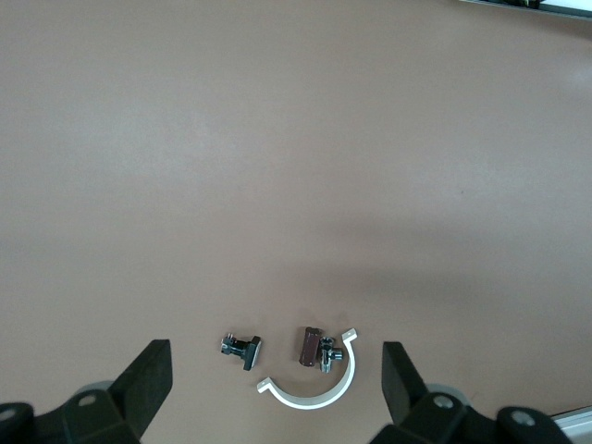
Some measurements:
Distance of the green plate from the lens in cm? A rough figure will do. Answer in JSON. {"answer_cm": null}
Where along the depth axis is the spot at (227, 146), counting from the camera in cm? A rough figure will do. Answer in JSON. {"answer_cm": 59}
